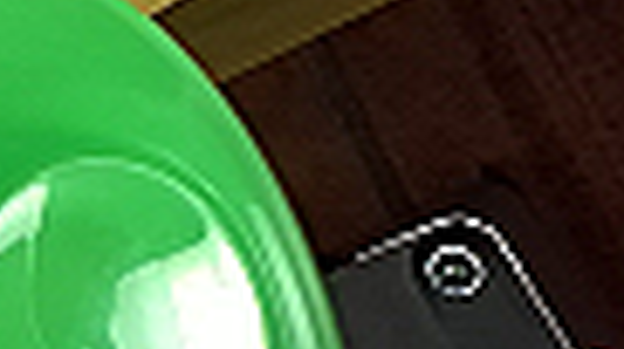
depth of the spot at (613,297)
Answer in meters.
Roughly 0.906 meters.
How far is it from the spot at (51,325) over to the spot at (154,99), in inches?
Roughly 3.5 inches.
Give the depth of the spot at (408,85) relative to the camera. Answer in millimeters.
Roughly 962 millimeters.
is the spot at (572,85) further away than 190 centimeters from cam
Nope.
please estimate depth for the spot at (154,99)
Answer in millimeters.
Roughly 124 millimeters.
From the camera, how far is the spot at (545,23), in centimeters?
Roughly 88.4 centimeters.
